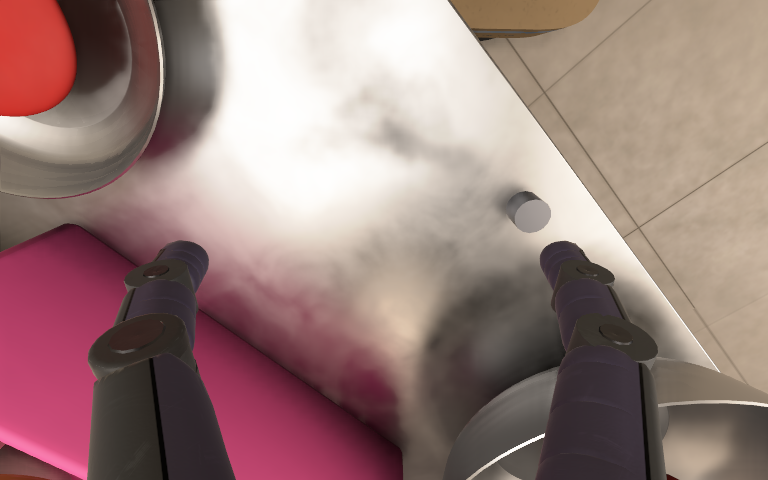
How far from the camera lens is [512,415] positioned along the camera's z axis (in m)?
0.260

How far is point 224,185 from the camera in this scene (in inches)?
10.15

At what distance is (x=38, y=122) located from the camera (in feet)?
0.765

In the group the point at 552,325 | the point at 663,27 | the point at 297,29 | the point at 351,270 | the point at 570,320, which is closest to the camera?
the point at 570,320

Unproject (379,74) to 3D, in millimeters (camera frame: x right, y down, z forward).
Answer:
(-3, -110, 223)

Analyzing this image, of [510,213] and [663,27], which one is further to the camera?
[663,27]

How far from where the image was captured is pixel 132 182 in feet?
0.846

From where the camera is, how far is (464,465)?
26.4 cm

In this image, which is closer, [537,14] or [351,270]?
[351,270]

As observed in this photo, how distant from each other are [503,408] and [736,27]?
130.2cm

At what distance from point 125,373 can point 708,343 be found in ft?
6.473

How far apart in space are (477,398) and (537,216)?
214 millimetres

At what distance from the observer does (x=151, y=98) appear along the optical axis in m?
0.219

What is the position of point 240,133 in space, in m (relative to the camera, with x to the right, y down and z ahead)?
(-0.103, -0.076, 0.241)

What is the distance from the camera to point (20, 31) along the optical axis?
0.563 feet

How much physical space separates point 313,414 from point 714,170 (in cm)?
142.9

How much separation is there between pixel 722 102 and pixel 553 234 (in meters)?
1.211

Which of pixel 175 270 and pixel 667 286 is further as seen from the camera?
pixel 667 286

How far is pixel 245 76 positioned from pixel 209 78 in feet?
0.081

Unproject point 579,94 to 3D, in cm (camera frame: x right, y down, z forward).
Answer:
(58.1, -43.3, 100.1)

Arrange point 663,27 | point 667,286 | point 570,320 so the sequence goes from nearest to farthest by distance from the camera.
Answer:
point 570,320, point 663,27, point 667,286

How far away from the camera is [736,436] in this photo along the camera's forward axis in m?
0.324

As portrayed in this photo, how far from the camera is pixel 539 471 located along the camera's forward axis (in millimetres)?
61
